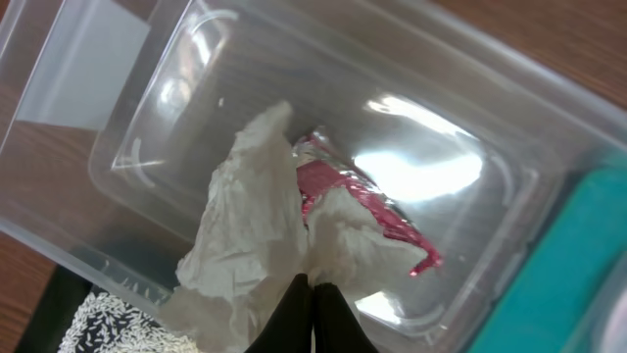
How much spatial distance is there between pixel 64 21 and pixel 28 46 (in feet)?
0.436

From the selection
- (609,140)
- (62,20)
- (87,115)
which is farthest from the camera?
(609,140)

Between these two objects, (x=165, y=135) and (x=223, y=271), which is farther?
(x=165, y=135)

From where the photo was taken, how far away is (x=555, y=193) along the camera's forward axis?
9.29 inches

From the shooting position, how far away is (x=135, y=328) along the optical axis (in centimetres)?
26.3

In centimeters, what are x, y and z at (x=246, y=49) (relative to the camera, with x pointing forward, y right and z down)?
(24.2, -5.2, -9.7)

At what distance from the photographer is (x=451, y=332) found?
25.0 centimetres

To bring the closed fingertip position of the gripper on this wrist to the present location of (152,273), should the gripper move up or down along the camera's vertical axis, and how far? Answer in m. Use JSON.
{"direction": "down", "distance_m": 0.045}

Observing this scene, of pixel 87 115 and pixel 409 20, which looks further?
pixel 409 20

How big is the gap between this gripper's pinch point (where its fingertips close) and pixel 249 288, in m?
0.027

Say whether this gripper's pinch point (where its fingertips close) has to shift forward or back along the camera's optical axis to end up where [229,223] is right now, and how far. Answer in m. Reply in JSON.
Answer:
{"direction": "forward", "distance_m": 0.019}

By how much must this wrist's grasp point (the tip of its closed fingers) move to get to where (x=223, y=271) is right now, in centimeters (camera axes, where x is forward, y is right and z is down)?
(1.8, -3.2, 0.0)

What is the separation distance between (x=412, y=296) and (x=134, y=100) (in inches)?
10.44

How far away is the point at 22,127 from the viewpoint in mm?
256

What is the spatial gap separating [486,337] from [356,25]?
0.261 metres

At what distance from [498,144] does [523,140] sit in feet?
0.062

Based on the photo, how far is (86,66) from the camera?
7.45 inches

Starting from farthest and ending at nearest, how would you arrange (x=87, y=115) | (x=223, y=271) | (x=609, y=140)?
(x=609, y=140) > (x=87, y=115) > (x=223, y=271)

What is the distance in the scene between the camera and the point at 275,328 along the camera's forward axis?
6.3 centimetres

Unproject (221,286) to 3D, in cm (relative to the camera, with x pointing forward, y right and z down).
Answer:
(11.3, -3.3, 3.9)

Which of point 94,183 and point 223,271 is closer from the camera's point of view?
point 223,271

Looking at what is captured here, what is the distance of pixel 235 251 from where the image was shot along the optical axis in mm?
113

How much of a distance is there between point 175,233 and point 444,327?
22.7 centimetres

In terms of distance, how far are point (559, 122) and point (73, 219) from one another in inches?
15.29

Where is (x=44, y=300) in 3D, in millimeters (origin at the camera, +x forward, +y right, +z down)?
(266, -228, 104)

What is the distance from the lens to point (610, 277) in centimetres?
23.8

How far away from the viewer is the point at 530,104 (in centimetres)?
23.5
